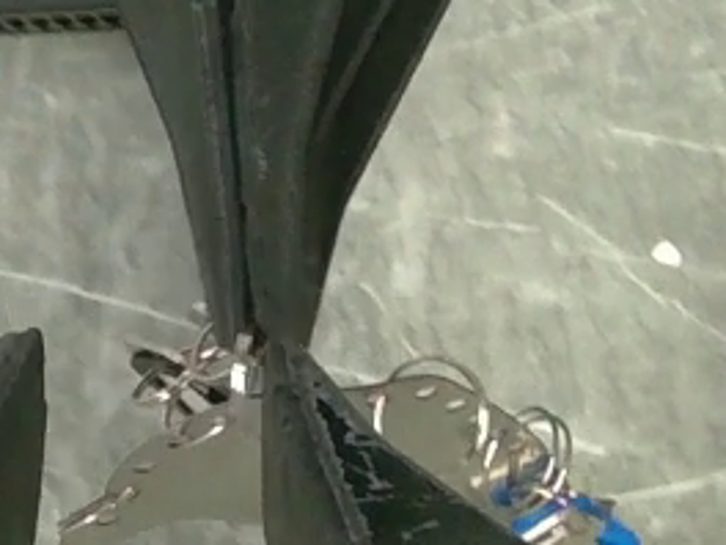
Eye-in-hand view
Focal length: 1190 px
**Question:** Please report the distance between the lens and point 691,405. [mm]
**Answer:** About 451mm

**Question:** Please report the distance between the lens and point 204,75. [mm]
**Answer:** About 172mm

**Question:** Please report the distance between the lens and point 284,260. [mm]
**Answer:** About 189mm

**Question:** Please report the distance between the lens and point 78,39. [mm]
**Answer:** About 603mm

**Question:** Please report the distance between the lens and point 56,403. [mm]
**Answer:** About 524mm

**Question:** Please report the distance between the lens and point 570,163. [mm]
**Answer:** About 501mm

